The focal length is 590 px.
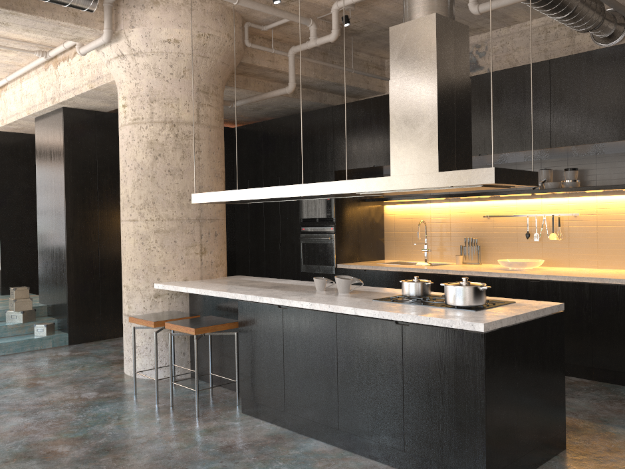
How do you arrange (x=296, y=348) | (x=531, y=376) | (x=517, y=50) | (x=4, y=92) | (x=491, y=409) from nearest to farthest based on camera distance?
1. (x=491, y=409)
2. (x=531, y=376)
3. (x=296, y=348)
4. (x=517, y=50)
5. (x=4, y=92)

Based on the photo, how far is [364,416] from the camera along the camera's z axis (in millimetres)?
3737

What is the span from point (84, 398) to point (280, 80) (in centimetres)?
441

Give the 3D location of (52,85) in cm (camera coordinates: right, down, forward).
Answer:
(-322, -185, 735)

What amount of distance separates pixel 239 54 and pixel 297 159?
2.25 m

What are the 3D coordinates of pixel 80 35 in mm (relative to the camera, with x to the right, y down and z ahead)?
(-2211, -1892, 5637)

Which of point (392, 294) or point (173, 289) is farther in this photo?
point (173, 289)

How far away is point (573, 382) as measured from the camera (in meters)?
5.34

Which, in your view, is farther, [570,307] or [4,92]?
[4,92]

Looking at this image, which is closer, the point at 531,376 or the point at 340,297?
the point at 531,376

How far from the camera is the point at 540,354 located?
356cm

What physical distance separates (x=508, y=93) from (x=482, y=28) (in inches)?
61.5

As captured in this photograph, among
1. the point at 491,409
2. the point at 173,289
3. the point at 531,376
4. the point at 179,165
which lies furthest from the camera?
the point at 179,165

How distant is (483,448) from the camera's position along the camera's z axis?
3.13 metres

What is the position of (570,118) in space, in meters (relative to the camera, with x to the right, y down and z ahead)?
(2.41, -1.08, 5.46)

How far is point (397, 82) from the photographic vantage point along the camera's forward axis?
3833 mm

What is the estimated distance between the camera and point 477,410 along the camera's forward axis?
10.3 feet

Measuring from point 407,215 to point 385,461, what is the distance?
4847 mm

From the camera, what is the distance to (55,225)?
7.75 metres

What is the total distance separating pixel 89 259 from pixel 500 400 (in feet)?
19.7

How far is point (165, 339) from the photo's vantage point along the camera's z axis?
578 centimetres

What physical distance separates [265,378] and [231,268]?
4.94 m

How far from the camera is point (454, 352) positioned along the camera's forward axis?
10.6ft
